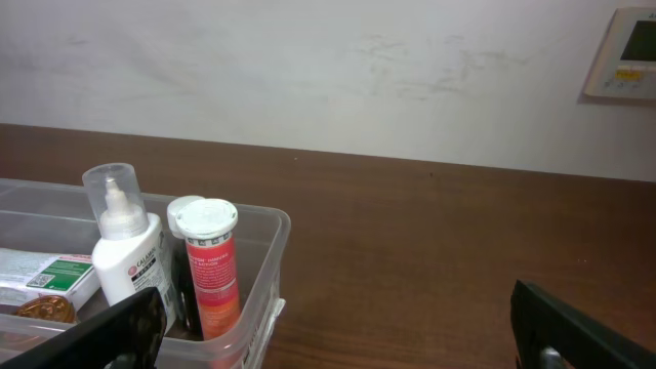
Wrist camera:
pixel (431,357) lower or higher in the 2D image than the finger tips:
lower
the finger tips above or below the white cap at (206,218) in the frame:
below
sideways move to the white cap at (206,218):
0.068 meters to the left
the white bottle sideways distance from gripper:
0.134 meters to the left
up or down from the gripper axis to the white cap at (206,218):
down
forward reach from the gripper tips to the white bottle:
0.112 meters
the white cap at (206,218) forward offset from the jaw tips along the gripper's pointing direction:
0.092 meters
